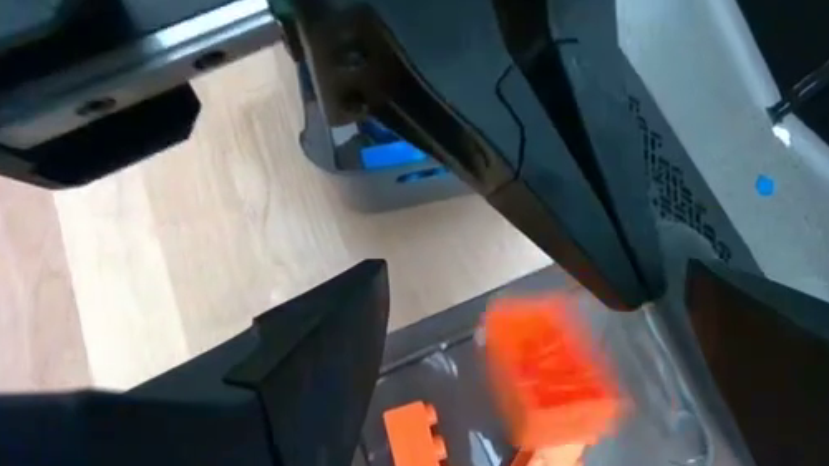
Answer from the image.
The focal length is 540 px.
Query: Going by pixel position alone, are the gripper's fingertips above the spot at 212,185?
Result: no
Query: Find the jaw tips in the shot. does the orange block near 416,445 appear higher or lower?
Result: lower
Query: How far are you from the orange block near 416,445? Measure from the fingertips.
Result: ~0.179 meters
